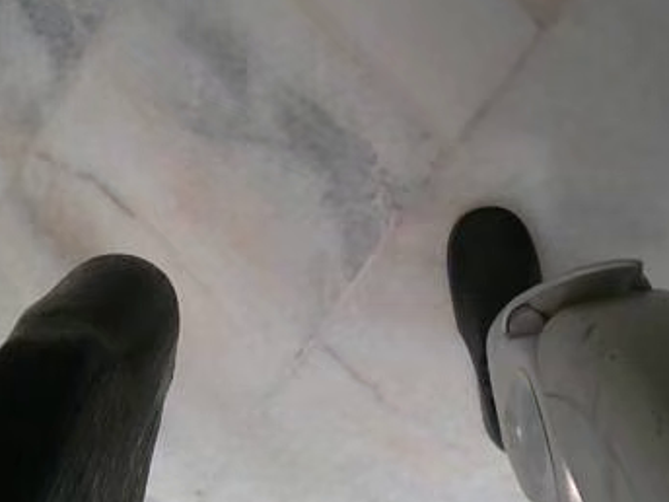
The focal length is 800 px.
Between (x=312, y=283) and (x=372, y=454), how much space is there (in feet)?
0.445

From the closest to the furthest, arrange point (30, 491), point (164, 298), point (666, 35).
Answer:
point (30, 491) → point (164, 298) → point (666, 35)

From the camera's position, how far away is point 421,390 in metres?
0.578

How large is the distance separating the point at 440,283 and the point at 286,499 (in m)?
0.201

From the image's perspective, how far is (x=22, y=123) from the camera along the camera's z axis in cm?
58.7

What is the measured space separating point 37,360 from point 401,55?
0.506 m

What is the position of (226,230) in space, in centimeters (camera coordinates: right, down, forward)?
(-7.8, -1.5, 58.2)

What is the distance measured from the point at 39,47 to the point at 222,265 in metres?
0.203

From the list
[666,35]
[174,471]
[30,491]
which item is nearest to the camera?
[30,491]

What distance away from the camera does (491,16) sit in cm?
54.0

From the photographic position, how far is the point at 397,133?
559 mm

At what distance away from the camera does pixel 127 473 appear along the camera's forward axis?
0.268 ft

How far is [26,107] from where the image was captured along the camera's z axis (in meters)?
0.585

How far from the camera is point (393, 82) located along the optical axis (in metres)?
0.555

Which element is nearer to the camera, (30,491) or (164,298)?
(30,491)

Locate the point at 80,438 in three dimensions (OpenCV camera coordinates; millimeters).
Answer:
(-22, 16, 69)

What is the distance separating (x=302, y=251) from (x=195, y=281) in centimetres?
8.2

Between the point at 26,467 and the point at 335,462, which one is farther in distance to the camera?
the point at 335,462

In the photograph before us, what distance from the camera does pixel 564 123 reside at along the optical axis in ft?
1.776

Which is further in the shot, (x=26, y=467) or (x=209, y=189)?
(x=209, y=189)

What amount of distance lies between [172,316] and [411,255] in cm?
47.4

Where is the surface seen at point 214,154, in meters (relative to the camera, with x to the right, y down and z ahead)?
(-0.086, -0.069, 0.576)

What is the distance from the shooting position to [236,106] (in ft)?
1.870
